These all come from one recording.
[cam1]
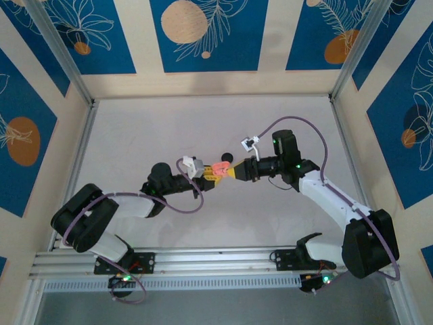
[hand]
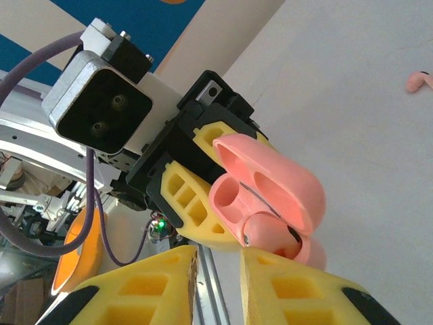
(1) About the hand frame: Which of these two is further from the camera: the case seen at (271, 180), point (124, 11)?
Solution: point (124, 11)
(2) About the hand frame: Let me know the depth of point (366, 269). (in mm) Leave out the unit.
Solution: 243
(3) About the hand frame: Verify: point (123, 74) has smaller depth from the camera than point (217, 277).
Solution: yes
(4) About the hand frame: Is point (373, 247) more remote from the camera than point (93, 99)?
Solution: yes
